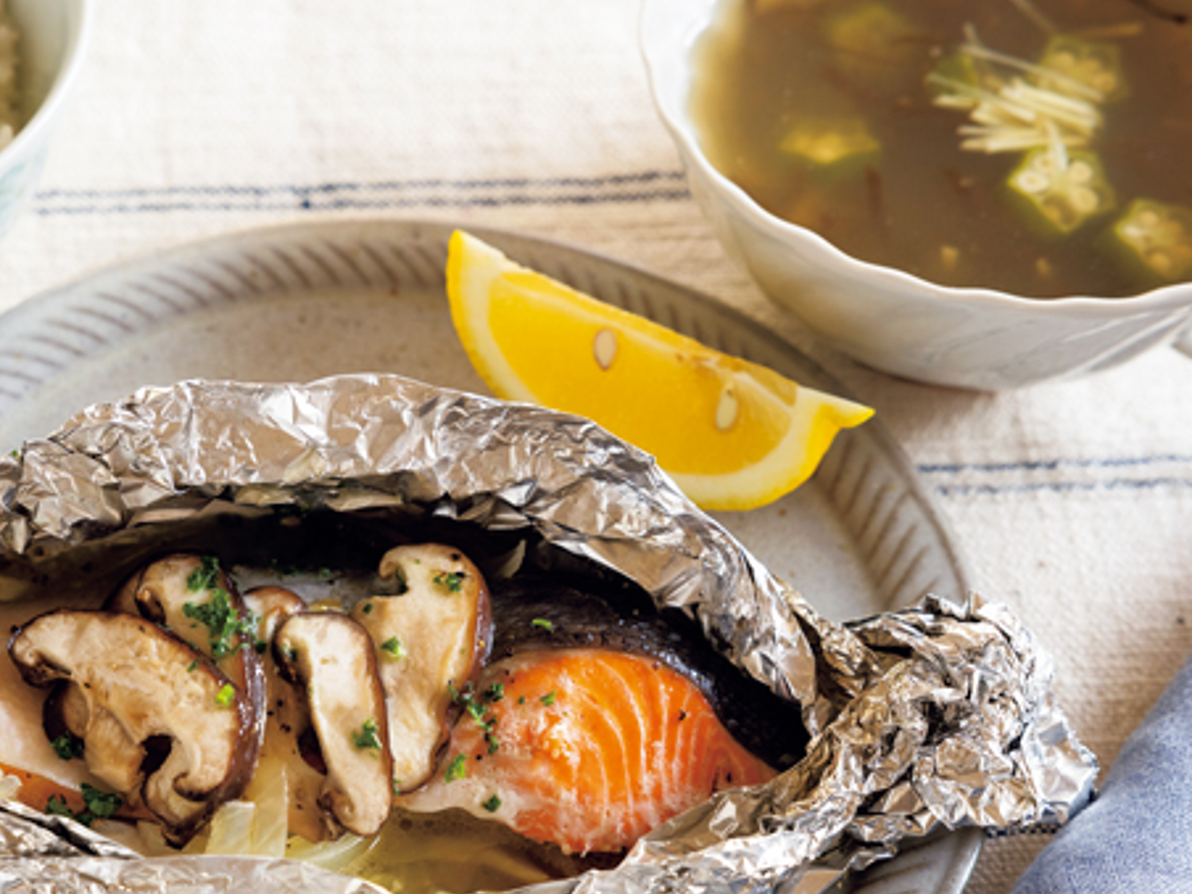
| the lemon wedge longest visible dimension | 8.3 cm |
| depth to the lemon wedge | 40.4 cm |
